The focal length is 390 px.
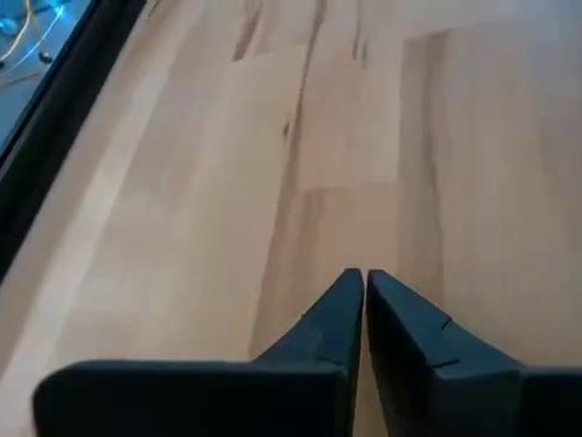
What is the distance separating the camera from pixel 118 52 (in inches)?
10.73

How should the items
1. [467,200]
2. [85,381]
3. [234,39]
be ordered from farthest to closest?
1. [234,39]
2. [467,200]
3. [85,381]

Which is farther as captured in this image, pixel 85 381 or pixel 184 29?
pixel 184 29

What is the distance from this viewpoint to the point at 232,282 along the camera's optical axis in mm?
141

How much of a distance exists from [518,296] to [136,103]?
0.216 metres

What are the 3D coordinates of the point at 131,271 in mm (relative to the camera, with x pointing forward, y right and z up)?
(166, -64, -22)

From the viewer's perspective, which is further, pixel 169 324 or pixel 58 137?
pixel 58 137

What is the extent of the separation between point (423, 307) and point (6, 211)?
0.711 ft

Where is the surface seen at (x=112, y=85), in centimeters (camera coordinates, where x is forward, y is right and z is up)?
(25.5, -11.0, 8.2)

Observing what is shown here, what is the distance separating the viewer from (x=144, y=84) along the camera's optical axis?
238 millimetres

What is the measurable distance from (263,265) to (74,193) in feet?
0.423

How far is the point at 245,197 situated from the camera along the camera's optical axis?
6.25 inches

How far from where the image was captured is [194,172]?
0.589ft

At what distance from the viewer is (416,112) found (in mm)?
142

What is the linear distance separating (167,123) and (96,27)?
0.128 m

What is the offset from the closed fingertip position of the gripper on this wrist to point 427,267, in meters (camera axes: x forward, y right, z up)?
(0.005, 0.020, 0.006)

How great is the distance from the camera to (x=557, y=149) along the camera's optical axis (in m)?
0.112

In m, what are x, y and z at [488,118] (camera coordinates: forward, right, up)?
(0.128, 0.067, 0.034)

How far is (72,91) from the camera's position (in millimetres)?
253

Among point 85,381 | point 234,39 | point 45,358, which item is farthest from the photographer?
point 234,39

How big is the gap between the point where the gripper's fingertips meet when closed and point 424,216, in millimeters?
33

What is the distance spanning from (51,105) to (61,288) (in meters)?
0.121

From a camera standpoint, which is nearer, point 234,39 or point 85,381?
point 85,381

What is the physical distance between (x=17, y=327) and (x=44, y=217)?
5.9 cm

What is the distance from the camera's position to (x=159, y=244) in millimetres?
167

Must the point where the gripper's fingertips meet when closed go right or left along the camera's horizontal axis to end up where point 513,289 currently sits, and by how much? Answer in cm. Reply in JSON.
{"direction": "right", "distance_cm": 3.9}

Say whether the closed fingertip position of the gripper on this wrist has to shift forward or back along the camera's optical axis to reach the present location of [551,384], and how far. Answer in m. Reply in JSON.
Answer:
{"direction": "back", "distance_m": 0.075}
